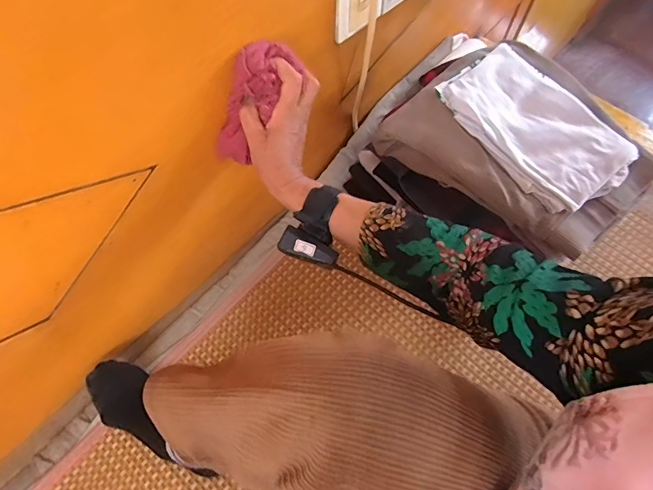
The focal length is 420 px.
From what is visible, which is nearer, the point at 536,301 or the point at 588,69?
the point at 536,301

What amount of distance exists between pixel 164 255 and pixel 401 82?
533mm

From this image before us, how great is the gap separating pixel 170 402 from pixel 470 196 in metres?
0.45

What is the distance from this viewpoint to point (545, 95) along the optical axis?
23.05 inches

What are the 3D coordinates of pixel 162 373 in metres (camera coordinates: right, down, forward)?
(-0.188, 0.148, 0.474)

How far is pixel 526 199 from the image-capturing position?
1.774 feet

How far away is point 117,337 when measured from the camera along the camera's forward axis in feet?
2.07

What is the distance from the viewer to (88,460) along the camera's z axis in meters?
0.60

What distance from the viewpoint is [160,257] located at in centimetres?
62.9

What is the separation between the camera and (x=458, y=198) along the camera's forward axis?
0.58 m

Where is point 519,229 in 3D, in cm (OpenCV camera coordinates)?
(25.6, -2.0, 55.5)

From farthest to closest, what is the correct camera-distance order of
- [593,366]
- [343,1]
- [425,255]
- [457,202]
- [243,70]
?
[457,202], [343,1], [243,70], [425,255], [593,366]

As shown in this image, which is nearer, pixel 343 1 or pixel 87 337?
pixel 343 1

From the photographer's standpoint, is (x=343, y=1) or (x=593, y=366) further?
(x=343, y=1)

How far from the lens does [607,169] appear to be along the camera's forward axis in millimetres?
547

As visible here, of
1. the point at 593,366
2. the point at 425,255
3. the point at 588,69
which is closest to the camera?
the point at 593,366

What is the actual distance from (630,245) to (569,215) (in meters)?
0.32

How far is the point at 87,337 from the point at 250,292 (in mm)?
258

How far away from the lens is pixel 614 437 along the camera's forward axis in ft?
0.68

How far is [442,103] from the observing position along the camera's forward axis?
0.60 m

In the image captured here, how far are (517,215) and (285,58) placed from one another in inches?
13.73

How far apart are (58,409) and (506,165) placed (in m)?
0.74

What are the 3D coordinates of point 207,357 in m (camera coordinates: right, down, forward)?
(-0.154, 0.146, 0.537)
